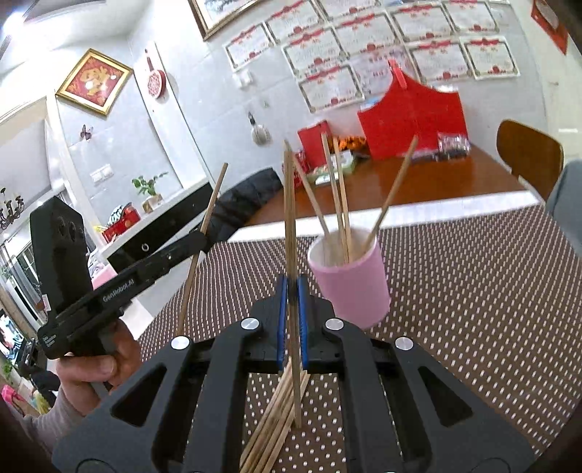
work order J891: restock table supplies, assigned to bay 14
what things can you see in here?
there's a pink cup, some wooden sticks, a dotted brown mat, a red bag, a wooden table, a chair, framed pictures and papers on the wall, and a black gripper.

How far does the brown dotted placemat at x=473, y=309 lie from the point of view of this shot? A rough figure will do. Tell me briefly.
Roughly 188 millimeters.

The pink cup at x=349, y=280 is less than 110 millimeters from camera, true? Yes or no?
no

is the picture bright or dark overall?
bright and well lit

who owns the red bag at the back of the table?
i can't tell who owns it from the photo.

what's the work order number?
J891

